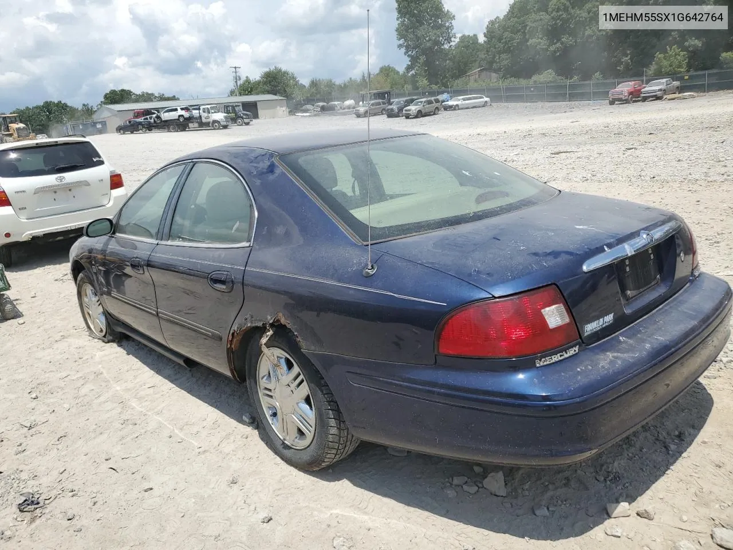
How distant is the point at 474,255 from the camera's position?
2457 mm

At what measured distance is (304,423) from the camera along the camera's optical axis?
3.01 m

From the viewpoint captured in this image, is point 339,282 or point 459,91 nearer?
point 339,282

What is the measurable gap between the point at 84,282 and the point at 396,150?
3.16 metres

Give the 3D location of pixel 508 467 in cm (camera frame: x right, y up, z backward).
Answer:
(69, -94, -295)

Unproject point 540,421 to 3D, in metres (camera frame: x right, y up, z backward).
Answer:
(0.63, -0.53, -2.21)

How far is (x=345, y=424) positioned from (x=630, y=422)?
1227 mm

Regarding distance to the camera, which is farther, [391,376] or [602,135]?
[602,135]

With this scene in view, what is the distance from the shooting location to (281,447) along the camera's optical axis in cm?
320

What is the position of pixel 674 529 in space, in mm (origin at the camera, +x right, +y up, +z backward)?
(1231, -1015, -2424)

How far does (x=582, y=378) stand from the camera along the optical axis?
2.24 metres

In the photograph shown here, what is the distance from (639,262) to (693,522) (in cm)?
108

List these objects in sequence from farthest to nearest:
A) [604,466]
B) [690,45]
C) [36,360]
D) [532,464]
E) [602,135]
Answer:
[690,45] > [602,135] > [36,360] > [604,466] > [532,464]

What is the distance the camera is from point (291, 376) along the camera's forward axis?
301cm

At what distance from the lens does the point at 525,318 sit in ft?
7.41

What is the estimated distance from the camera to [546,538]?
247cm

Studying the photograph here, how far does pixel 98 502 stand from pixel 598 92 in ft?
173

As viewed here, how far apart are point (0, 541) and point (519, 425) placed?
248 cm

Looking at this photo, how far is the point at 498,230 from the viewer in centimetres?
271

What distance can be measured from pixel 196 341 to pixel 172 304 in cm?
32

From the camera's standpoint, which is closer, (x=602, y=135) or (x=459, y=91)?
(x=602, y=135)

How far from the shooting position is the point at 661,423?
122 inches

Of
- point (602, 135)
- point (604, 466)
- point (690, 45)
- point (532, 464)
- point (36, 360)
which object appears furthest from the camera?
point (690, 45)
